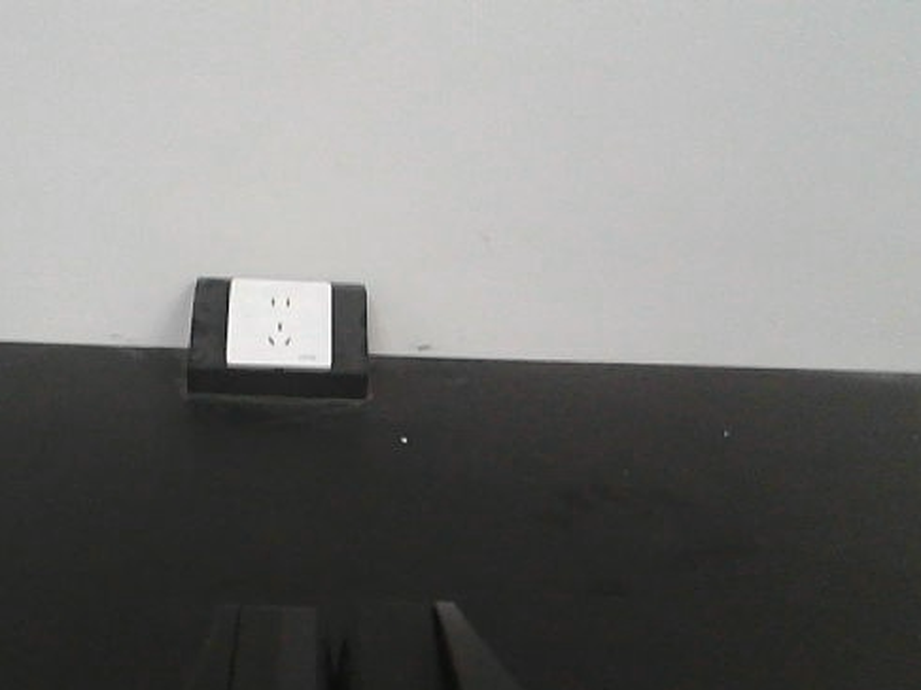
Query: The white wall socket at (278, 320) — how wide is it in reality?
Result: About 8.6 centimetres
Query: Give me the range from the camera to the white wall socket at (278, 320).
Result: About 77.6 centimetres
